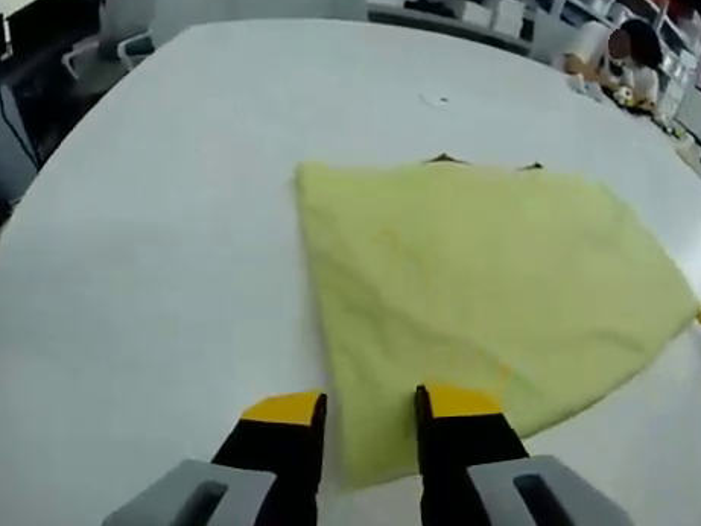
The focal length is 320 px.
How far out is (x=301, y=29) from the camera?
58.4 centimetres

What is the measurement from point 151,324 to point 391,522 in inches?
5.94

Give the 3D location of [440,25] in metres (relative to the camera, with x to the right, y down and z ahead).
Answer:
(0.677, -1.812, 1.902)

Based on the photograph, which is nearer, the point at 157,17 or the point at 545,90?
the point at 545,90

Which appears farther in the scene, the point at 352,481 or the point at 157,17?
the point at 157,17

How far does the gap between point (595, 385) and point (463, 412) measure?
0.438 ft

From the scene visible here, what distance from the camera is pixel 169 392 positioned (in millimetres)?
127

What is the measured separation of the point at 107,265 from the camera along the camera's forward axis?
6.42 inches

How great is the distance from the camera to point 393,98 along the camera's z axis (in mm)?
353

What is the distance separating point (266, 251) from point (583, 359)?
209mm

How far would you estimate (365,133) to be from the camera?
0.939 ft

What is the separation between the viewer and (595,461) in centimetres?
11.6

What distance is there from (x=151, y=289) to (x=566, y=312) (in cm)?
25.8

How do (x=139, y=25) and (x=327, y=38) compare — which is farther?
(x=139, y=25)

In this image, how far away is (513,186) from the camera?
258 mm

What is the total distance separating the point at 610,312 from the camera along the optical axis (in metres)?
0.18

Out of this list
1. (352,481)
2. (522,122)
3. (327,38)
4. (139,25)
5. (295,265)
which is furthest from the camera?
(139,25)

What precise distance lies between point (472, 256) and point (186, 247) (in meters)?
0.18

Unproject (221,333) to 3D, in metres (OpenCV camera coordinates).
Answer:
(-0.065, 0.036, 0.151)

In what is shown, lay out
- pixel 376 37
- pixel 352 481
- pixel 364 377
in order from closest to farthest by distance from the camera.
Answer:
pixel 352 481 < pixel 364 377 < pixel 376 37

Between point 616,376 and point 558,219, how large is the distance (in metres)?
0.14

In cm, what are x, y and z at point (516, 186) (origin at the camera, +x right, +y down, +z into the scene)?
(15.0, -6.8, 25.8)

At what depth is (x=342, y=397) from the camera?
13.8cm
